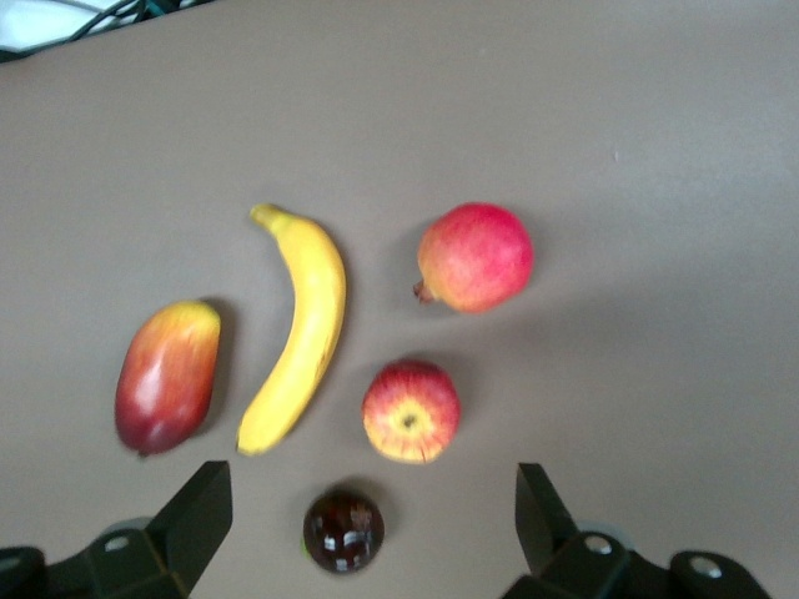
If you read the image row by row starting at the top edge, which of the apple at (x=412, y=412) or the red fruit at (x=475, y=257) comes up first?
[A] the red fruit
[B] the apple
A
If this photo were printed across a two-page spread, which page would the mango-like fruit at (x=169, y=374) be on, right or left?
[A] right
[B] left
B
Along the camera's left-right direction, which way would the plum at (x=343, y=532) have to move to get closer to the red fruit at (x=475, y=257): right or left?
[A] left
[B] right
B
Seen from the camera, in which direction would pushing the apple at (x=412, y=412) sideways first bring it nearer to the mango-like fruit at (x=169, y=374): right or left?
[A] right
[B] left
B
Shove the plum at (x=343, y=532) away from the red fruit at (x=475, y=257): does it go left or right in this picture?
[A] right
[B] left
B
